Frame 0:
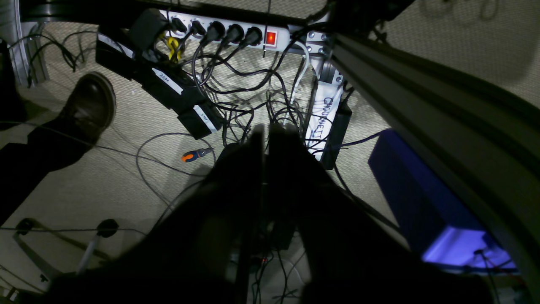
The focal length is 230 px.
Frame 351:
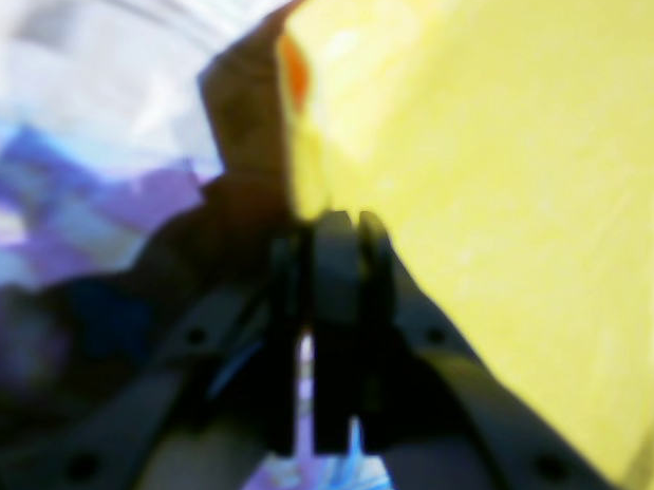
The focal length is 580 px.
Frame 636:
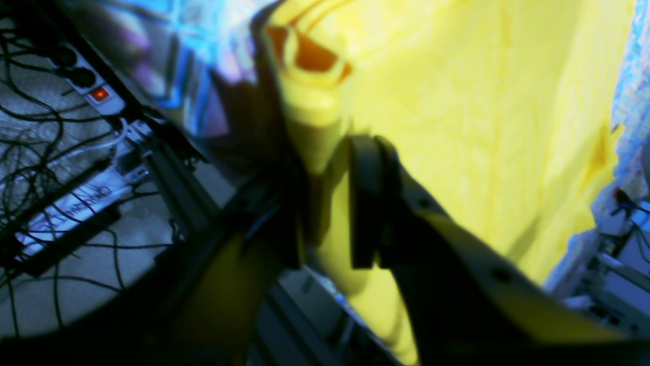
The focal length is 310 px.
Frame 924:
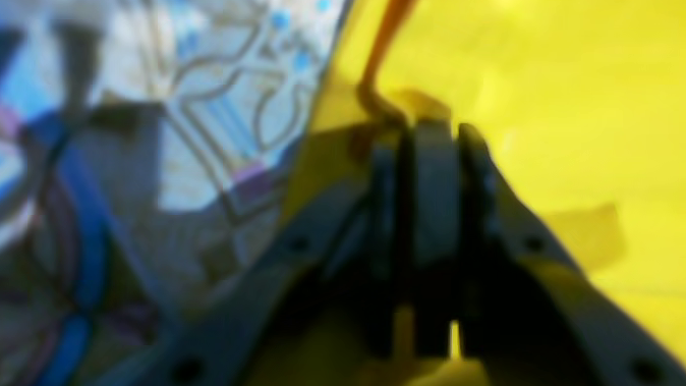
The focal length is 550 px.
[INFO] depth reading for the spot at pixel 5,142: 10.8 cm.
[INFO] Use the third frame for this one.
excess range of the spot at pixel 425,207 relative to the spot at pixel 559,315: 3.2 cm.
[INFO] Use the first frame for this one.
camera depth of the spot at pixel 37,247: 112.5 cm.
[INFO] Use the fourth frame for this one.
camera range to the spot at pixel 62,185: 11.1 cm.
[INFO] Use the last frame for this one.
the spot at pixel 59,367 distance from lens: 11.9 cm.
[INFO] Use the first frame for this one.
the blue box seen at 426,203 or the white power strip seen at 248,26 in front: The blue box.
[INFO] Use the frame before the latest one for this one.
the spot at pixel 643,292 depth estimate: 117.7 cm.
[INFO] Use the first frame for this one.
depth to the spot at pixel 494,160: 14.2 cm.
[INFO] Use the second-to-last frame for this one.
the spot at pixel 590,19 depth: 24.3 cm.
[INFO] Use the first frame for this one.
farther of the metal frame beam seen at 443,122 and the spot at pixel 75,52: The spot at pixel 75,52.
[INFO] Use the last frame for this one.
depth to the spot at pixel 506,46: 11.3 cm.
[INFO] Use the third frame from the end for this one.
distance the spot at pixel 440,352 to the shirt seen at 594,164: 15.3 cm.
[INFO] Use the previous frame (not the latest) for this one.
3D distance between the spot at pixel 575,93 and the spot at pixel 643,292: 145.8 cm.
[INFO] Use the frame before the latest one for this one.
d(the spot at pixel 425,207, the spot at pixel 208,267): 5.5 cm.
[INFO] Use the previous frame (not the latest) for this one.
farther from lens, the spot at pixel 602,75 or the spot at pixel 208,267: The spot at pixel 602,75.
